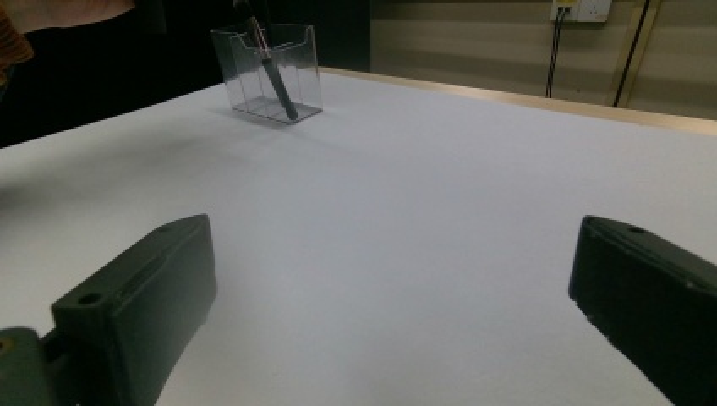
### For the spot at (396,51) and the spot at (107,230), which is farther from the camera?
The spot at (396,51).

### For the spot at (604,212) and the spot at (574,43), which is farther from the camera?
The spot at (574,43).

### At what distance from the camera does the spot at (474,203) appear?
27.6 centimetres.

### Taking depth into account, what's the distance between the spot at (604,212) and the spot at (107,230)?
37.1 centimetres.

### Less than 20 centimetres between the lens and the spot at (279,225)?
No.

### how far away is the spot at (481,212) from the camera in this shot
26.8 centimetres.

